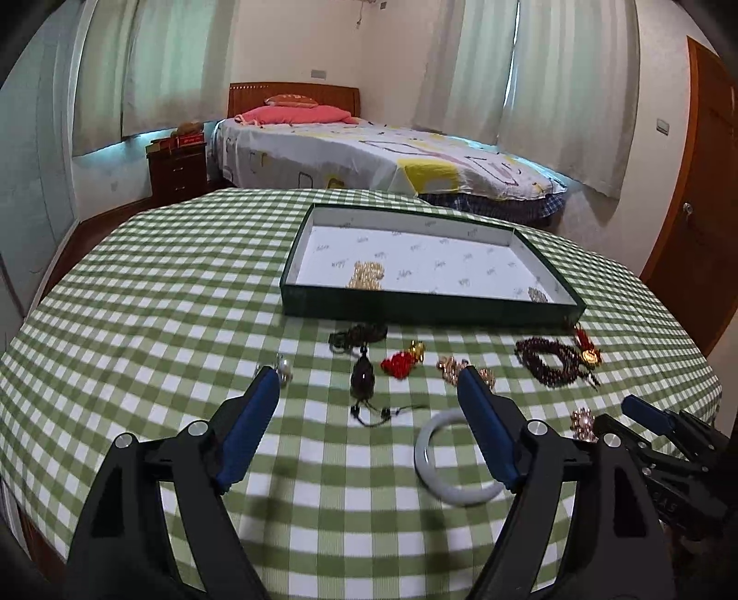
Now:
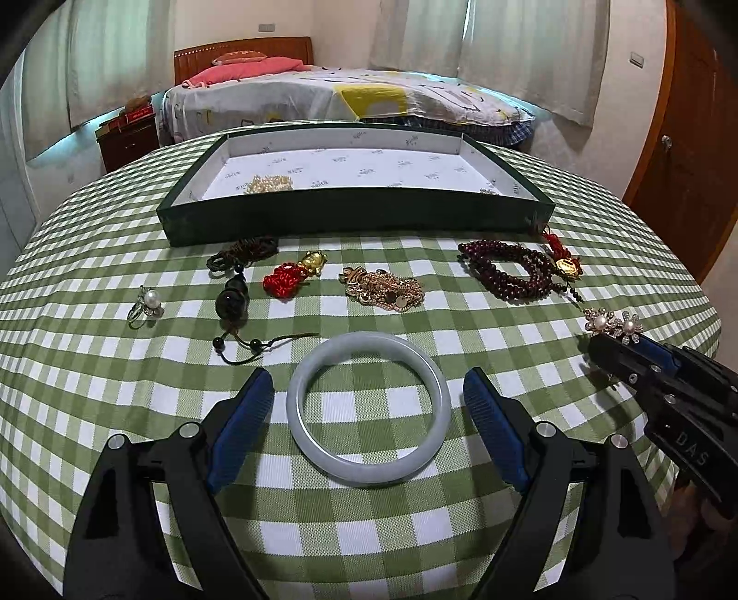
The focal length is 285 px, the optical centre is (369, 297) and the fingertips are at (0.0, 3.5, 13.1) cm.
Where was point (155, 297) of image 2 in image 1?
[288, 364]
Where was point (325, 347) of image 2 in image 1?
[438, 418]
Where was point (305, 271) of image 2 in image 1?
[413, 358]
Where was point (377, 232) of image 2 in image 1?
[456, 326]
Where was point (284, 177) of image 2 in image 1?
[377, 264]
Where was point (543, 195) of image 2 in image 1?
[577, 296]
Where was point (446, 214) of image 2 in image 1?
[508, 316]
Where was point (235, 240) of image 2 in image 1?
[347, 321]
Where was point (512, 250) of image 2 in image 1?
[552, 345]
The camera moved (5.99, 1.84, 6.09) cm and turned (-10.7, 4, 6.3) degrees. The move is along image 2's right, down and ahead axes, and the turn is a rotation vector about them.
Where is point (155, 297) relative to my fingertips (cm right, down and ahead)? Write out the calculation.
Match in image 1: (288, 364)
Lens distortion: too large to triangulate
Depth by eye ~ 13.3 cm
Right of the camera ~ -12.6 cm
Down from the camera ~ 0.0 cm
From the fingertips = (right, down, depth) - fingertips = (-12.6, 0.0, 13.3) - (0.0, 3.5, 13.1) = (-12.6, -3.5, 0.2) cm
Would the fingertips close on that exact spot? no
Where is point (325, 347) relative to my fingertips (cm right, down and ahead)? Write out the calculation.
Match in image 1: (438, 418)
Lens distortion: too large to triangulate
Depth by eye ~ 12.7 cm
Right of the camera = (x - centre x) * depth / focal length = (325 - 369) * 12.7 / 285 = -2.0 cm
Down from the camera = (y - centre y) * depth / focal length = (347 - 297) * 12.7 / 285 = 2.2 cm
From the fingertips = (right, down, depth) - fingertips = (-2.0, 2.2, 12.7) - (0.0, 3.5, 13.1) = (-2.0, -1.3, -0.4) cm
Would the fingertips close on that exact spot? maybe
